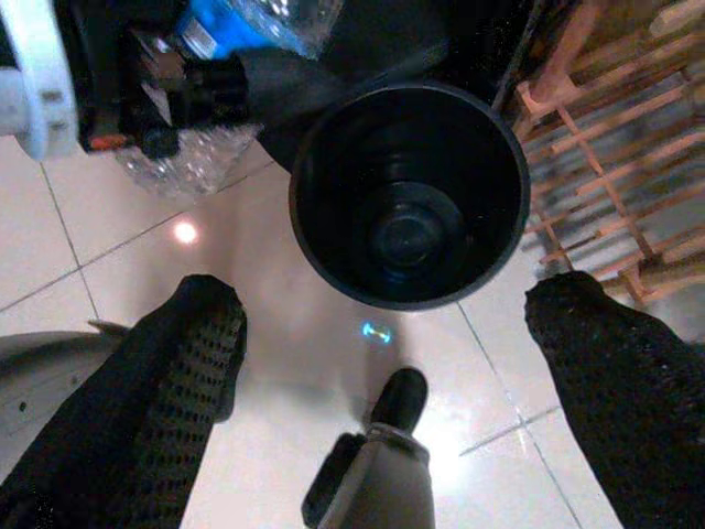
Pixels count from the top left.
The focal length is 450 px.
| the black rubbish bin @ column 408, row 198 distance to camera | 0.649 m |
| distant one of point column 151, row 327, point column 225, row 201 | Point column 225, row 201 |
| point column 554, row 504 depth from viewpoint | 0.586 m |
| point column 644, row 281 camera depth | 0.392 m |
